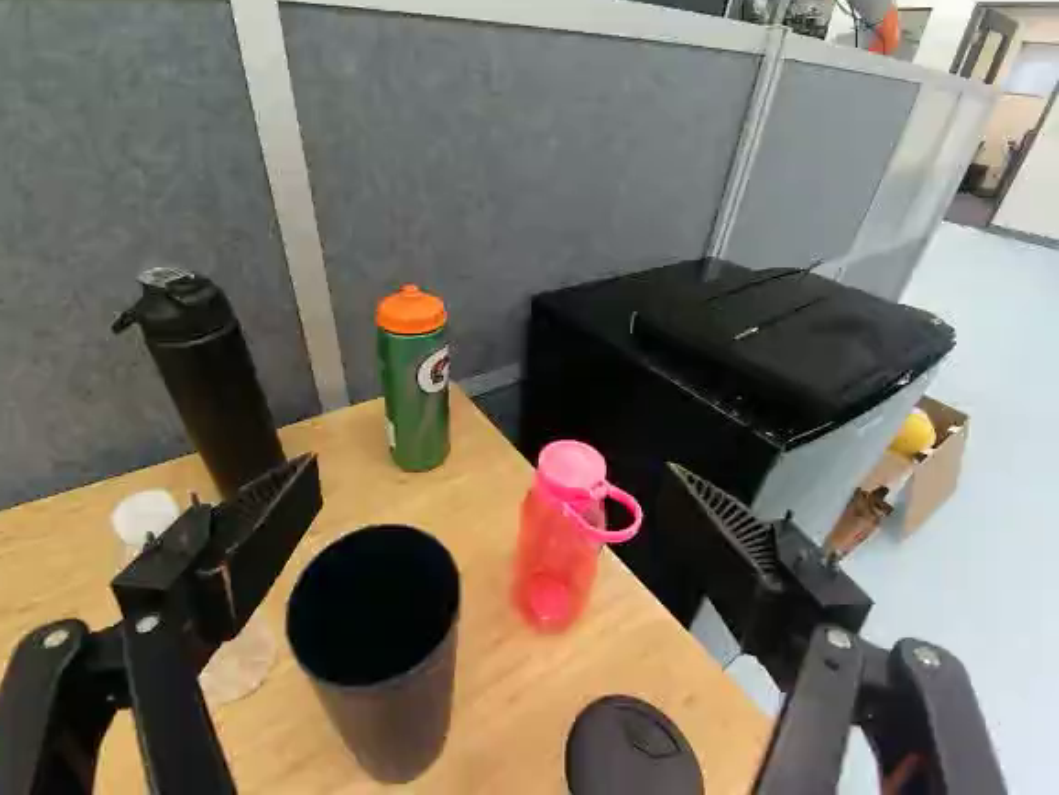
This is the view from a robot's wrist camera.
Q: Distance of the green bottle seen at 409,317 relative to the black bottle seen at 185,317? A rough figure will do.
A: about 7 in
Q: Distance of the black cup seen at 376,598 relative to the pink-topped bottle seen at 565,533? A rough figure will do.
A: about 5 in
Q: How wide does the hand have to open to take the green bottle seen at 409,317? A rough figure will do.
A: about 3 in
